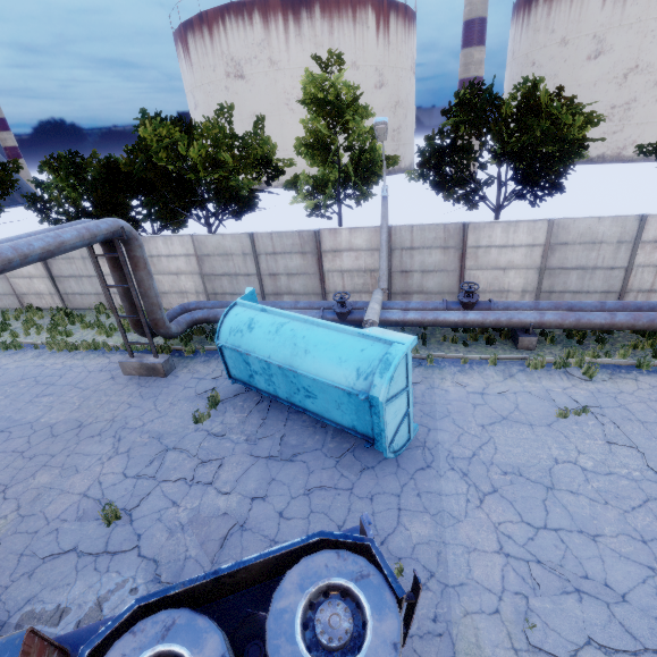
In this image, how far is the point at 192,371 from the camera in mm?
12925

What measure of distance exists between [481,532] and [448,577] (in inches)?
43.9

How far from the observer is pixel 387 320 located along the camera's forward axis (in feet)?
42.2

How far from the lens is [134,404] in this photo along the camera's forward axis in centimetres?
1147

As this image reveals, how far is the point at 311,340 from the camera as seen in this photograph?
8787 mm

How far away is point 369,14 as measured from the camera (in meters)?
66.4

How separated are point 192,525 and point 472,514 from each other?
565 cm

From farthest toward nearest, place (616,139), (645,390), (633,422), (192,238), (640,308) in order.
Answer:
1. (616,139)
2. (192,238)
3. (640,308)
4. (645,390)
5. (633,422)

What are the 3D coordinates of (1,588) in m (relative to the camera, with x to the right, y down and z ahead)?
(-5.97, 4.75, 6.71)

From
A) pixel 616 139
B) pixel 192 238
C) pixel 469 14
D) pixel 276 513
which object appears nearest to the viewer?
pixel 276 513

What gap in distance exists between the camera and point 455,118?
15.6m

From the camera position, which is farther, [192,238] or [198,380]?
[192,238]

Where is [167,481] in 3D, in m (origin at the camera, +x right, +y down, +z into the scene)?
(-3.78, 3.60, 8.58)

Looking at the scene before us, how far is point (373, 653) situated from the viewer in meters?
3.21

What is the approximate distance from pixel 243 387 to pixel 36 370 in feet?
28.8

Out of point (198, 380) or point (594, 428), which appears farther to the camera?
point (198, 380)

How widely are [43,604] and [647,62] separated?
8843cm

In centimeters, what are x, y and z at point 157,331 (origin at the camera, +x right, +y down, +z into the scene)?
(-606, 12, 1293)

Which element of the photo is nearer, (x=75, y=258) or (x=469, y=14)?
(x=75, y=258)

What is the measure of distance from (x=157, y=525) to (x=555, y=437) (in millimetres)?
9213

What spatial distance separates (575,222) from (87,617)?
1692 cm

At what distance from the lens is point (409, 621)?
459 centimetres

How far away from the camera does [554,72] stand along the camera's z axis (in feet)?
219
